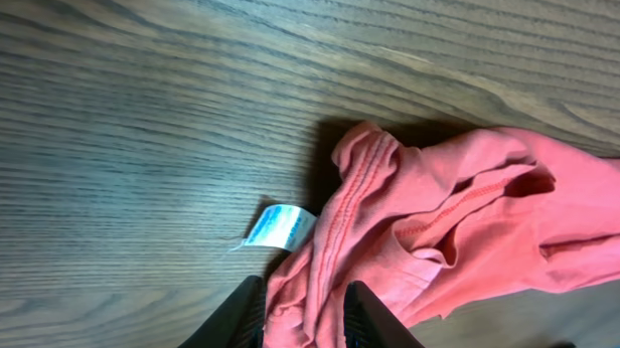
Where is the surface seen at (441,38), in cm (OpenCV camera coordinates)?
(6.5, -6.7, 16.2)

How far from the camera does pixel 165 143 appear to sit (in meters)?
0.146

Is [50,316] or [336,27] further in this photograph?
[50,316]

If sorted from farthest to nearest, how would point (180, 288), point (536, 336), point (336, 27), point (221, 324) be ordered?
point (536, 336) > point (180, 288) > point (336, 27) > point (221, 324)

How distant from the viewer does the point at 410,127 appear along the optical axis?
18.7cm

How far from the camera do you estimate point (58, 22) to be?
0.111m

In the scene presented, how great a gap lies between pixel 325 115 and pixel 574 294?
1.539ft

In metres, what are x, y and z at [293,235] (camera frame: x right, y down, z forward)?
(-0.010, 0.038, 0.200)

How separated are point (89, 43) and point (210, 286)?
0.487 feet

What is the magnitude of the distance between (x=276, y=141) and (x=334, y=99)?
0.036 m

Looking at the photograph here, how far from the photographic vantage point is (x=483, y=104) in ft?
0.641

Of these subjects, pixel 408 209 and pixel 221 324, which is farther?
pixel 408 209

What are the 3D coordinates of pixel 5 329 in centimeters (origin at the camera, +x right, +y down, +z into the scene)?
(-16.4, 8.4, 17.2)

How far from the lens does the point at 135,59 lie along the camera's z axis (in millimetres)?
124

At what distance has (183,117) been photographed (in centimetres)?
14.2

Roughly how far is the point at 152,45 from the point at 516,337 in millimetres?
553

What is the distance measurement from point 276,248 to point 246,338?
0.133 m

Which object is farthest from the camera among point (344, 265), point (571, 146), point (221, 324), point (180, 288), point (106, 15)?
point (571, 146)

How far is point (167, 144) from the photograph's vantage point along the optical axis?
14.7cm

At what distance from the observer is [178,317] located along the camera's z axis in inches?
8.32

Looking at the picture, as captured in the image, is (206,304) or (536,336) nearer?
(206,304)

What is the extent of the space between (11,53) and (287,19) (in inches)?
3.90

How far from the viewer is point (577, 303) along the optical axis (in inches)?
17.82
